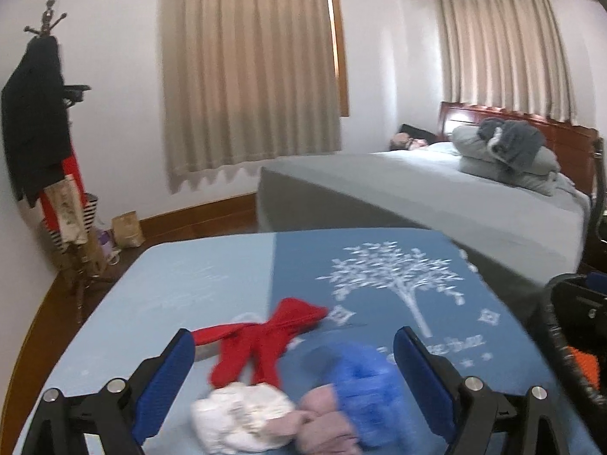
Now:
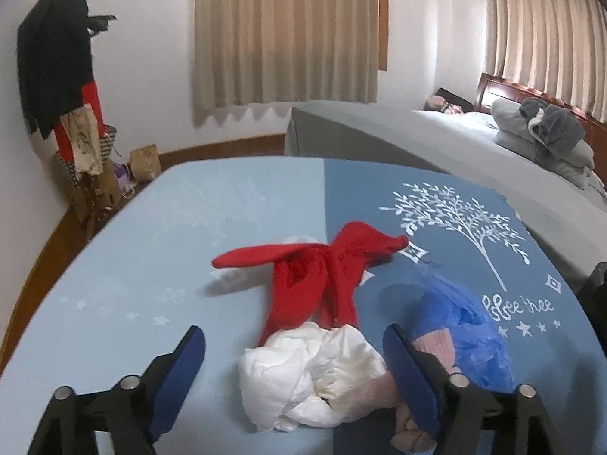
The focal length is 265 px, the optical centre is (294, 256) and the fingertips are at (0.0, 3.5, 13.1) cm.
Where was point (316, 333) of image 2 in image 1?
[237, 389]
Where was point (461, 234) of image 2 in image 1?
[391, 291]
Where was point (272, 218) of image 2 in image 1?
[226, 298]
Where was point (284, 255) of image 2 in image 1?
[229, 333]
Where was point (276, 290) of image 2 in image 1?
[220, 361]
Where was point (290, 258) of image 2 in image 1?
[233, 336]
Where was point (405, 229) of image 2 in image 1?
[336, 296]
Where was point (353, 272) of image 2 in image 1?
[277, 343]
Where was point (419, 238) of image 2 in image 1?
[349, 301]
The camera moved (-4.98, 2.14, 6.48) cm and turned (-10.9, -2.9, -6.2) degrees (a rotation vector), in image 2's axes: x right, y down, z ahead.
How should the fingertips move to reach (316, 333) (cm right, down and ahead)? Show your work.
Match in image 1: (237, 389)
Lens distortion: too large to triangulate
Depth ≈ 12.0 cm
Right of the camera ≈ 1.1 cm
Down from the camera ≈ 3.6 cm
From the fingertips = (right, down, depth) - fingertips = (1.1, 3.6, 12.0) - (0.0, 3.5, 13.1) = (1.1, 0.1, -1.1) cm
Would the fingertips close on that exact spot? yes
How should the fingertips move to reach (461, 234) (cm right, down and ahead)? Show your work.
Match in image 1: (391, 291)
Lens distortion: too large to triangulate
Depth ≈ 25.7 cm
Right of the camera ≈ 19.0 cm
Down from the camera ≈ -2.5 cm
From the fingertips = (right, down, depth) - fingertips = (19.0, -2.5, 25.7) - (0.0, 3.5, 13.1) = (19.0, -6.0, 12.6) cm
Would the fingertips close on that exact spot? no
